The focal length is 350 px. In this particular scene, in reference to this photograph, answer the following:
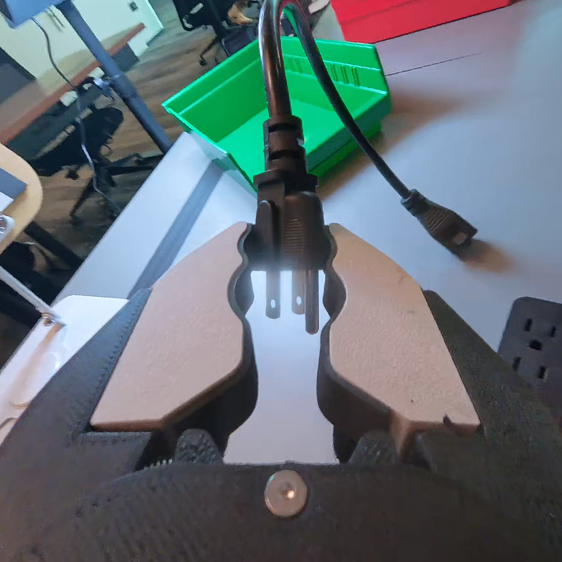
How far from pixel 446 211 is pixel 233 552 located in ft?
0.950

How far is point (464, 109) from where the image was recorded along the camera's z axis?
0.407 m

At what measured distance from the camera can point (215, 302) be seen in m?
0.090

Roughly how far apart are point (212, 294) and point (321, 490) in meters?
0.054

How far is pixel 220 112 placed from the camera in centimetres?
59.2

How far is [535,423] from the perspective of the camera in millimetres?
65

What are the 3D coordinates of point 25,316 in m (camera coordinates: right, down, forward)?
(-0.882, 0.109, 1.260)

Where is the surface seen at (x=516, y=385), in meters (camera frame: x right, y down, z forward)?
(0.047, 0.020, 0.071)

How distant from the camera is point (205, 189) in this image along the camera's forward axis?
0.544 metres

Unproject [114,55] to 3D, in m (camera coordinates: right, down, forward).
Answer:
(-0.855, -1.178, 1.742)

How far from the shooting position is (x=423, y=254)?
0.316 metres

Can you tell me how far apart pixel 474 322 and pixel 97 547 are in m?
0.275

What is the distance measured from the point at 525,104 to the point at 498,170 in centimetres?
11.0

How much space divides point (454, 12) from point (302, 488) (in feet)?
2.391

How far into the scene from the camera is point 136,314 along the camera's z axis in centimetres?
8.7

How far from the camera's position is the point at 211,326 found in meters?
0.084

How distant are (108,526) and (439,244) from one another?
32.1 centimetres

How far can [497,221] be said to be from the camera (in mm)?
304
